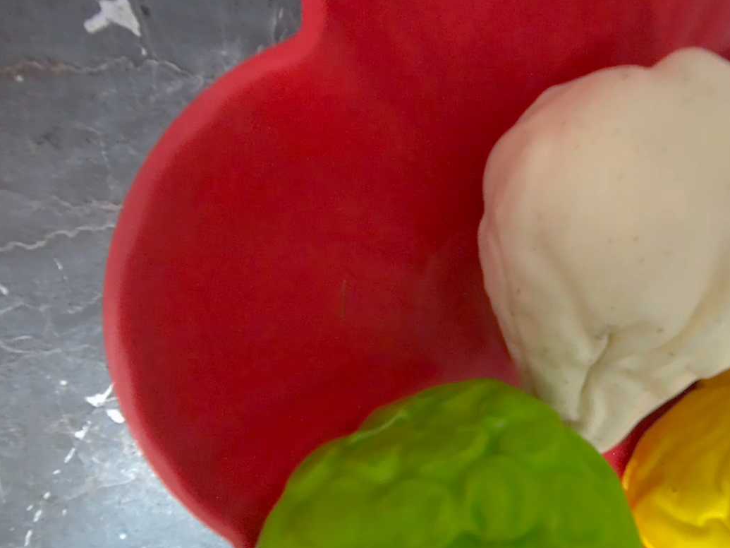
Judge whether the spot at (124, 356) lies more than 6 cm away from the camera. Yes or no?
Yes.

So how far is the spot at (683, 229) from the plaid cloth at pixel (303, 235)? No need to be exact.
I can't find the plaid cloth in this picture.

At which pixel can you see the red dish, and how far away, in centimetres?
(215, 262), 9 cm

